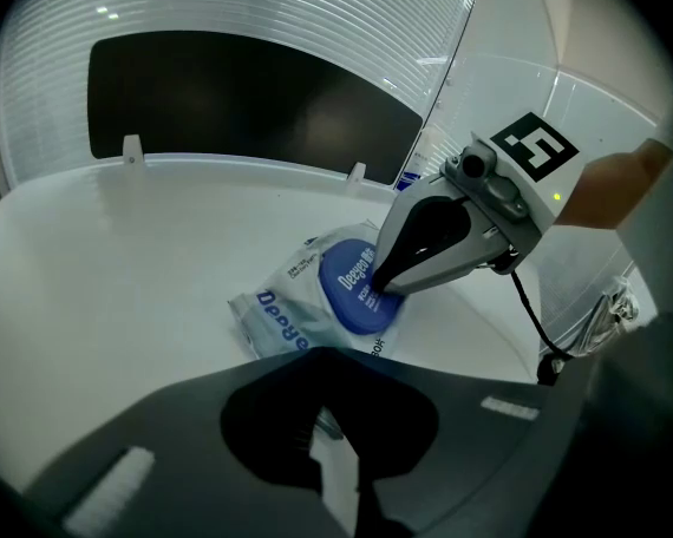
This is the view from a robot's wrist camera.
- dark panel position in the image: (242, 105)
